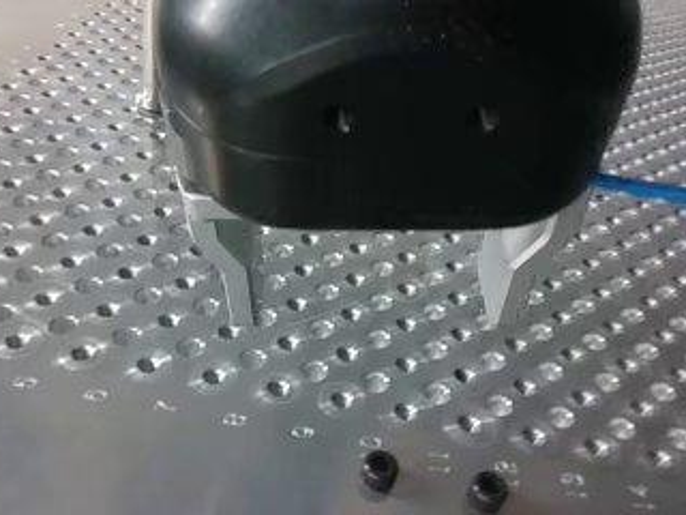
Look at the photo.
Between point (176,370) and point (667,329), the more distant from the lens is point (667,329).
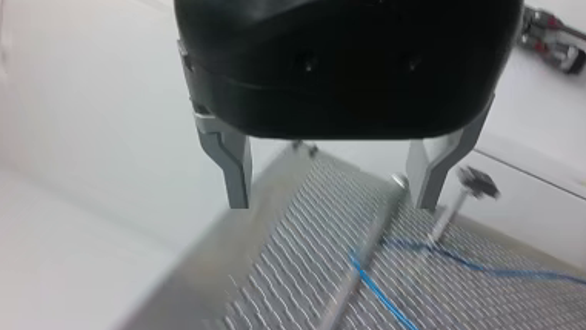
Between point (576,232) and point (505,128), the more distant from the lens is point (505,128).
